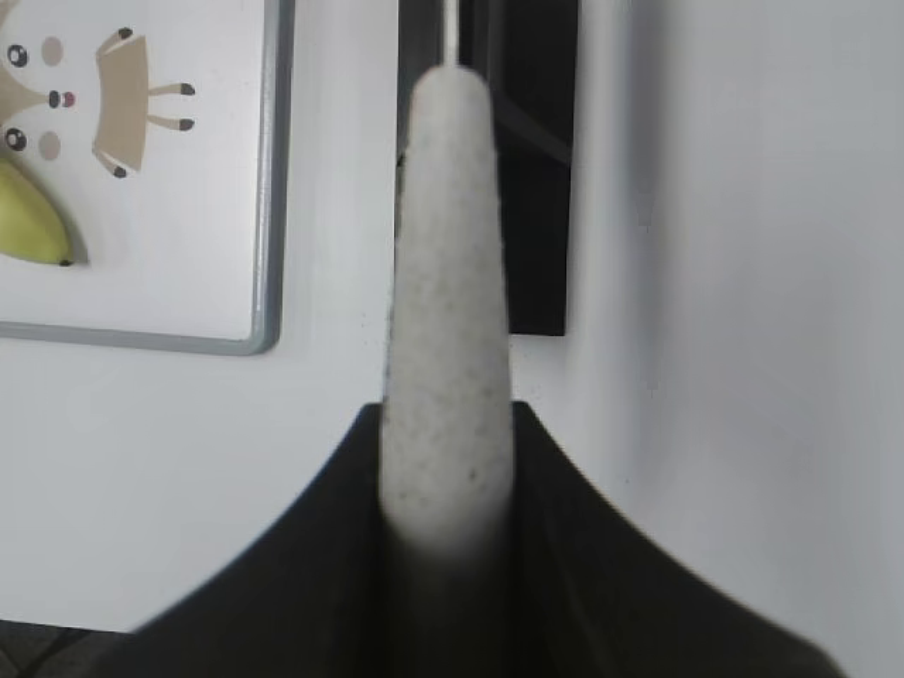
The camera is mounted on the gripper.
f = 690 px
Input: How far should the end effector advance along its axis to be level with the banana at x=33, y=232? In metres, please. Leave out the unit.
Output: 0.20
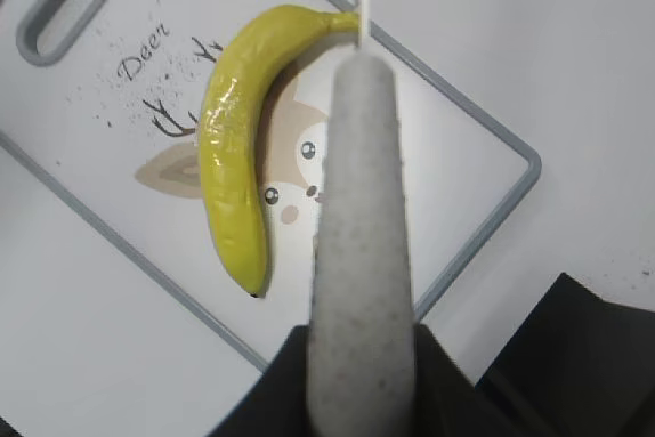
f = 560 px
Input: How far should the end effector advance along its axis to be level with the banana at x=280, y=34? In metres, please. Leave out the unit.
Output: 0.27
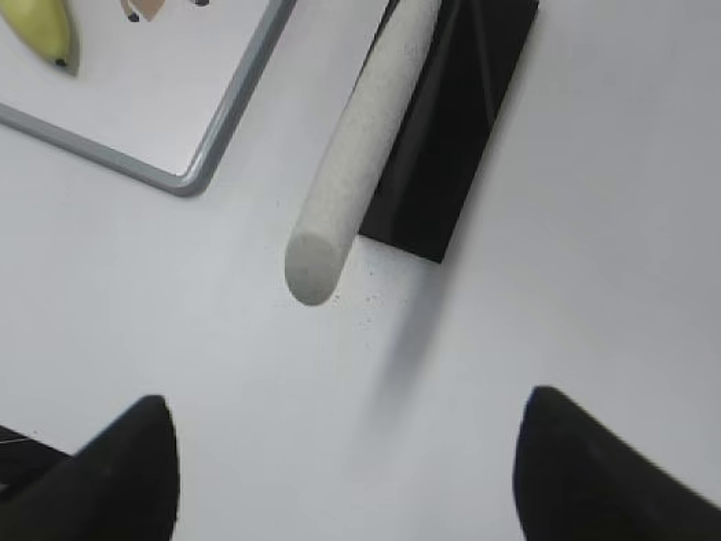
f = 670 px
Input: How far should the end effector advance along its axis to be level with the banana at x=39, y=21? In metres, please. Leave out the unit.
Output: 0.29
